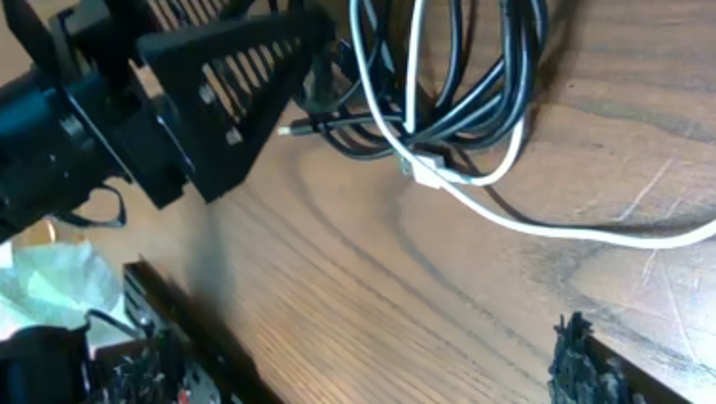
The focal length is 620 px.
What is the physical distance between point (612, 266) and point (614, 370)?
12.4 cm

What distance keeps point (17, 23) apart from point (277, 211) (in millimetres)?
203

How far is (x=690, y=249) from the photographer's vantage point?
0.176m

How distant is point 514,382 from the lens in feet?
0.778

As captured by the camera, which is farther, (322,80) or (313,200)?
(313,200)

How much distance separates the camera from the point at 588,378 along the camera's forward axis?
0.087 meters

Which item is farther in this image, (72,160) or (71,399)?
(71,399)

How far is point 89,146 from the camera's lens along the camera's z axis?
9.19 inches

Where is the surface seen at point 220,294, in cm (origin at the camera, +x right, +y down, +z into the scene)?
(-10.9, 7.3, 48.7)

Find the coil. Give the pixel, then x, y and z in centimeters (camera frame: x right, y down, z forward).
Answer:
(455, 12), at (3.7, -7.3, 23.6)

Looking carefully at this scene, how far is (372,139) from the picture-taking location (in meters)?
0.290

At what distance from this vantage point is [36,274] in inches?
37.95

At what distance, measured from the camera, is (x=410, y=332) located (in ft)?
0.944

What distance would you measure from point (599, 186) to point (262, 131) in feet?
0.413

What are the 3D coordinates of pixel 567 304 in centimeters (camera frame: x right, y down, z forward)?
(7.1, 3.5, 21.3)

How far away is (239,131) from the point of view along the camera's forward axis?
0.240 m

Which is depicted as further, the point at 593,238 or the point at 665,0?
the point at 593,238

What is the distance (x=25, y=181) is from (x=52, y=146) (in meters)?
0.017
